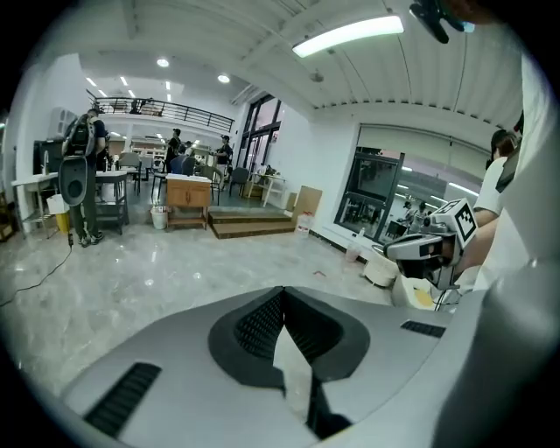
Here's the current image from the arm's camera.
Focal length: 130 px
1. In terms of depth, which comes first from the camera: the wooden desk located at 189,192 or the spot at pixel 313,208?
(A) the wooden desk located at 189,192 (B) the spot at pixel 313,208
A
2. How far would I have to move to get from the spot at pixel 188,110 to the wooden desk located at 189,192 in a straight line?
(A) 3.8m (B) 5.9m
B
3. What's the z-distance of the spot at pixel 397,235 from the camera?
(A) 1.2m (B) 3.3m (C) 2.0m
C
4. Range to the spot at pixel 188,110?
(A) 12.7m (B) 6.0m (C) 4.1m (D) 8.7m
C
5. Of the spot at pixel 283,168 and the spot at pixel 245,101, which has the smaller depth?
(A) the spot at pixel 283,168 (B) the spot at pixel 245,101
A
